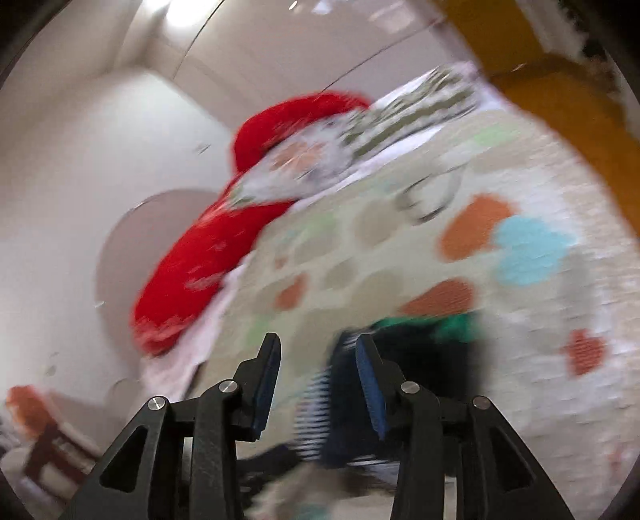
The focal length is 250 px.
In camera coordinates, the spot at x=138, y=109 has a depth of 147.0 cm.
Measured from the camera, the spot at x=309, y=483 is 20.4 cm away.
The spot at x=119, y=245 sits 138.1 cm from the camera.
The spot at x=212, y=372 and the spot at x=119, y=245 are 154.5 cm apart.
The distance between the lens and the spot at x=212, y=372 is 52.8 cm.
The spot at x=346, y=201 appears at a camera distance of 54.1 cm.
Taking depth into account, the spot at x=145, y=111 and the spot at x=138, y=109 are 7.6 cm apart.
The distance between the camera and the spot at x=366, y=273 comes out to 35.9 cm.
